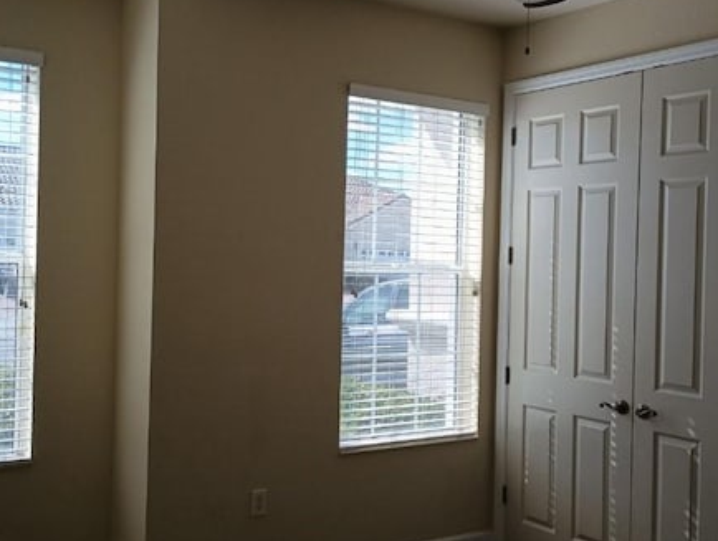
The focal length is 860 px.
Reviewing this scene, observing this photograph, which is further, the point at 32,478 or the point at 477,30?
the point at 477,30

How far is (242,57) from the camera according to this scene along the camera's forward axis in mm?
3625

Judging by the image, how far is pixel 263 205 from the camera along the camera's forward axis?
12.2 ft

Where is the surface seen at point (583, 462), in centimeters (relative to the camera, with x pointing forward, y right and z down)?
(409, 104, 89)

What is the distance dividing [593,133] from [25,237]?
2.57 m

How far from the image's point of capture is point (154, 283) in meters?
3.40

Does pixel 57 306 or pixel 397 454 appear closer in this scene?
pixel 57 306

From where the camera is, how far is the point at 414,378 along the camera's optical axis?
14.1 feet

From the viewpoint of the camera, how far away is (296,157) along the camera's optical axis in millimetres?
3809

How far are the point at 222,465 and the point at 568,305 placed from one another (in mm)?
1783

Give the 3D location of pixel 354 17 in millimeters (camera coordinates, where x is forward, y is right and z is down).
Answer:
(4002, -21, -1169)

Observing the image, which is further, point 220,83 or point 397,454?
point 397,454

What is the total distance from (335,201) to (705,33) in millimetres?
1689

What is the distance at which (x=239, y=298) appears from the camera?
364 cm

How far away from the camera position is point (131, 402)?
3.55 meters

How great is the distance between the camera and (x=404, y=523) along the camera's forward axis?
425 cm

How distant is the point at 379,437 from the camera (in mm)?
4157

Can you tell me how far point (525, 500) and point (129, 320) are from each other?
2.19 metres

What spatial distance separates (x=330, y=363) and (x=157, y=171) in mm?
1186

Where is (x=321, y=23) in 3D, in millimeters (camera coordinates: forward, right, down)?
(3886, -169, -1109)

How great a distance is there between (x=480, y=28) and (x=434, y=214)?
39.3 inches
